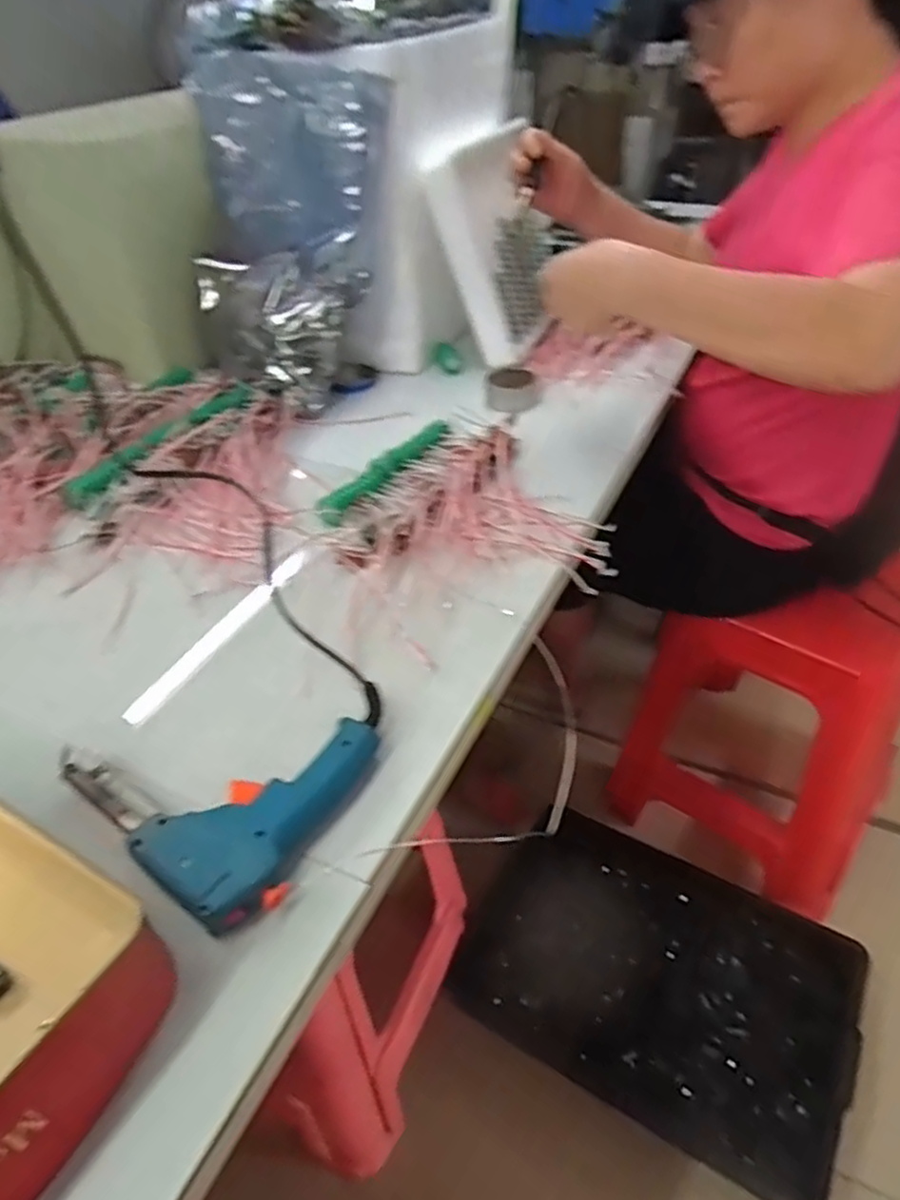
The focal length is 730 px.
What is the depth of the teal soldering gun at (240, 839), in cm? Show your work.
Edges: (65, 781), (380, 737)
Actual size ≈ 20.2 cm
Size in pixels = sqrt((380 - 65)^2 + (781 - 737)^2) = 318 px
Depth = focal length * actual size / size in pixels = 730 * 20.2 / 318 = 46.4 cm
